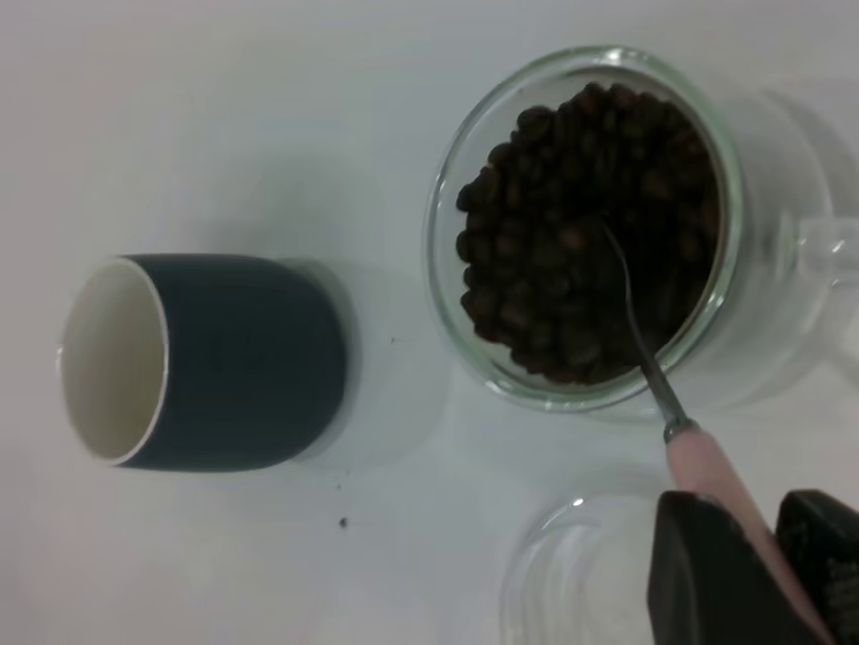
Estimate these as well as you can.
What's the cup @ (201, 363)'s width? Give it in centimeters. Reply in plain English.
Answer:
A gripper closing on the cup @ (201, 363) needs an opening of about 11.7 centimeters.
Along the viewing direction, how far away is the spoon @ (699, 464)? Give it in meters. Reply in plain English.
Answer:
The spoon @ (699, 464) lies at roughly 0.149 meters from the camera.
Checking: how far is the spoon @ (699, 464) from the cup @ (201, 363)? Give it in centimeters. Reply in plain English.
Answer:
In the real scene, the spoon @ (699, 464) and the cup @ (201, 363) are separated by 19.5 centimeters, point to point.
